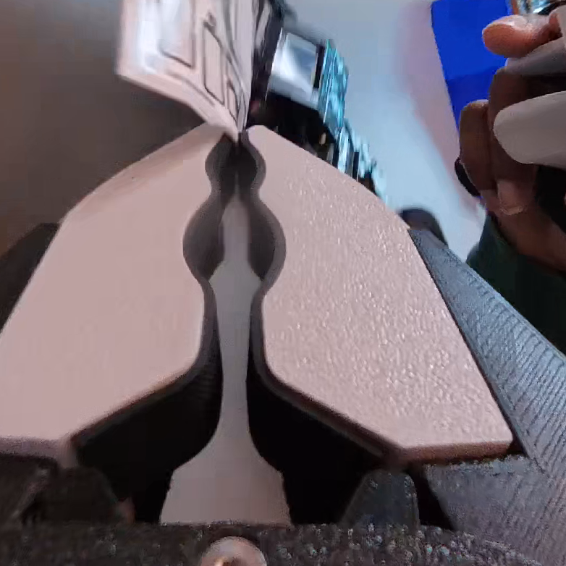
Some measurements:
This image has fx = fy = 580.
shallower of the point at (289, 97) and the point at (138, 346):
the point at (138, 346)
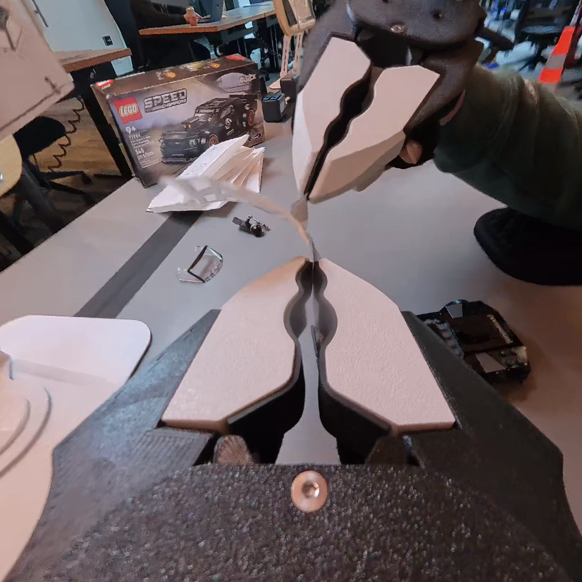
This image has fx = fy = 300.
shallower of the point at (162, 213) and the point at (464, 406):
the point at (464, 406)
